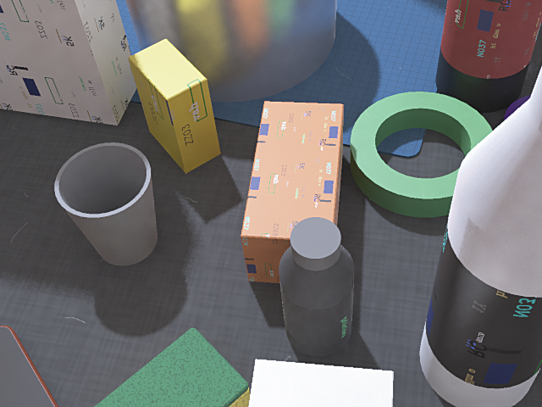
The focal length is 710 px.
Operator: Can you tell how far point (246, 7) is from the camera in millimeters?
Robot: Around 566 millimetres.
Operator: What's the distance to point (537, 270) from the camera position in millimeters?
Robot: Around 326 millimetres.
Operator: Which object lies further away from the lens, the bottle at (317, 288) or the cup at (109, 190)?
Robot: The cup.
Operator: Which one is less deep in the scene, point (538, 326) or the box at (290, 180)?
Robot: Point (538, 326).
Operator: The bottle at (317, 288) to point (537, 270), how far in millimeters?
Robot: Around 142 millimetres.
